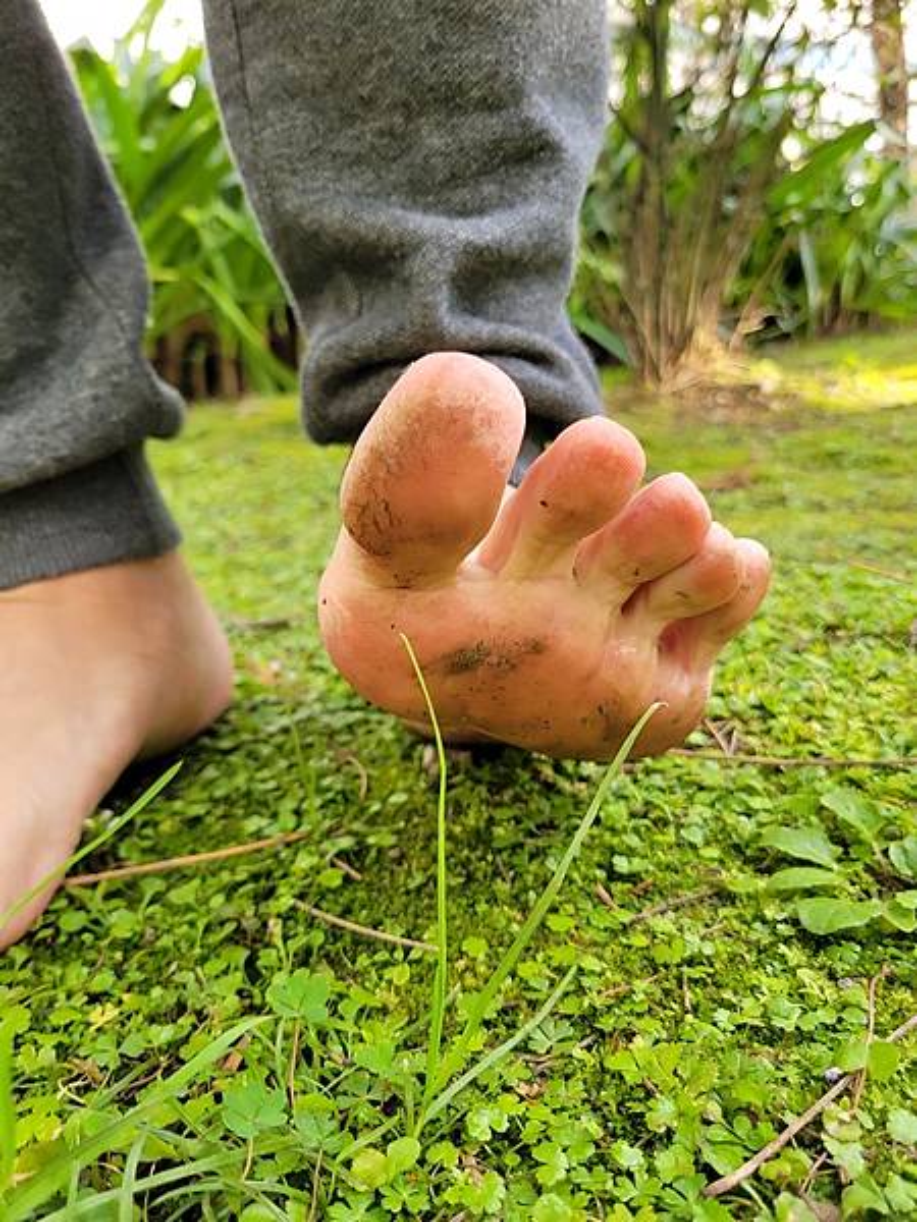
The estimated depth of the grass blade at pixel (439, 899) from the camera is 35.2 cm.
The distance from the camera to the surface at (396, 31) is 39.9 cm.
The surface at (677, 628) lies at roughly 41.3 cm from the camera.
